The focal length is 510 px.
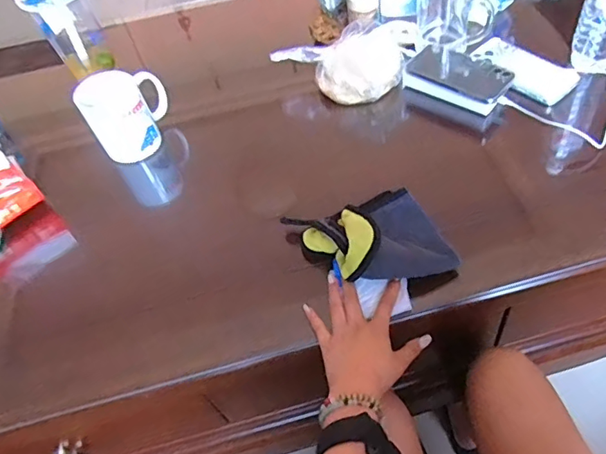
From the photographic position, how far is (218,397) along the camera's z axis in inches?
28.27

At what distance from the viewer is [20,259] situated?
2.461 feet

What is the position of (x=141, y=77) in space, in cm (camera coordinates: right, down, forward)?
(-22.3, -20.8, 75.5)

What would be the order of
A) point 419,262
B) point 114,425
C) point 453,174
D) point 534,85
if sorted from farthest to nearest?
point 453,174 > point 534,85 > point 114,425 > point 419,262

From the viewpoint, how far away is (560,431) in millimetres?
505

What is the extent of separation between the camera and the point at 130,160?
76.9 centimetres

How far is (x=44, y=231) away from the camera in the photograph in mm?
769

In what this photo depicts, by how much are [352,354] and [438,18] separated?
583mm

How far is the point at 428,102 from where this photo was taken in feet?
2.518

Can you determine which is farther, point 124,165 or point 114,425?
point 124,165

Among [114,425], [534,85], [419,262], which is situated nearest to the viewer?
[419,262]

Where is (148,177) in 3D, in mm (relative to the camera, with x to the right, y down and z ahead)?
(-233, -75, 818)

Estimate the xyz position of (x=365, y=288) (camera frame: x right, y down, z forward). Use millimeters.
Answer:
(73, 71, 578)

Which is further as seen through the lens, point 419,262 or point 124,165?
point 124,165

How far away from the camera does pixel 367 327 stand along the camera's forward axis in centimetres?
52.6

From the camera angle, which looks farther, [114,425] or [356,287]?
[114,425]

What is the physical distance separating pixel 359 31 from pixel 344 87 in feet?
0.341

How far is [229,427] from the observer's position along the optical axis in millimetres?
732

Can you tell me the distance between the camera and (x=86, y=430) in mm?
690

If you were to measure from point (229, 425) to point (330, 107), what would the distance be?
0.503 meters

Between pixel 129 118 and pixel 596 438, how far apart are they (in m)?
1.154

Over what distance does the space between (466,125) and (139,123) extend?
0.470 meters

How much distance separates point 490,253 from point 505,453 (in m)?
0.556
